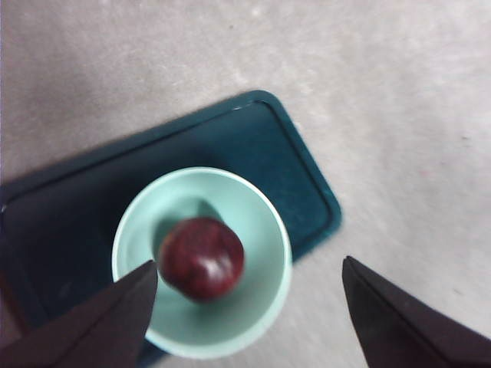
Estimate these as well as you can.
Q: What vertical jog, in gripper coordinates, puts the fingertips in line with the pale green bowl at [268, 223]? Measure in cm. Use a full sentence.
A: The TCP, moving up or down in the gripper frame to center on the pale green bowl at [268, 223], needs to go 5.2 cm down.
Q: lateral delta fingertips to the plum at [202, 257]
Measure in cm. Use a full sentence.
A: The off-center distance of the plum at [202, 257] from the gripper centerline is 3.5 cm left.
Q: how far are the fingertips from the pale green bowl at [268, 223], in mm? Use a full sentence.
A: The pale green bowl at [268, 223] lies roughly 147 mm from the fingertips.
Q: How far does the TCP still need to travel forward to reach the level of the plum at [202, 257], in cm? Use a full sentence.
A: Counting only the direction the gripper points, the plum at [202, 257] is ahead of the jaw tips by 10.9 cm.
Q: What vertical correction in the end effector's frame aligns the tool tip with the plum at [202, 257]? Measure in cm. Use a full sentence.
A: For the arm to point straight at the plum at [202, 257], its up/down shift in the tool frame is 6.5 cm down.
